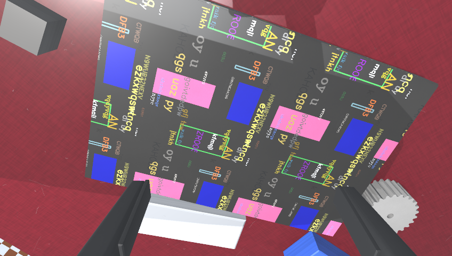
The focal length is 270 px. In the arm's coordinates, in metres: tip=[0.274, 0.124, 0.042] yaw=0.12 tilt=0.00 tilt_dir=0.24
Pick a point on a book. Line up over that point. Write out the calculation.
Book: at (241, 111)
Where the gripper would land: (233, 99)
Gap right in the image ≈ 0.006 m
Gap up in the image ≈ -0.010 m
Image right, in the arm's axes = (cos(yaw), sin(yaw)) = (cos(0.12), sin(0.12)) = (0.993, 0.120)
Image up, in the arm's axes = (-sin(yaw), cos(yaw)) = (-0.120, 0.993)
Move = gap right × image right + gap up × image up = 0.006 × (0.993, 0.120) + (-0.010) × (-0.120, 0.993) = (0.007, -0.009) m
New position = tip + move = (0.274, 0.124) + (0.007, -0.009) = (0.281, 0.115) m
Length of the move = √(0.007² + (-0.009)²) = 0.011 m
Already lined up (within 0.02 m)? 0.011 < 0.02, so yes
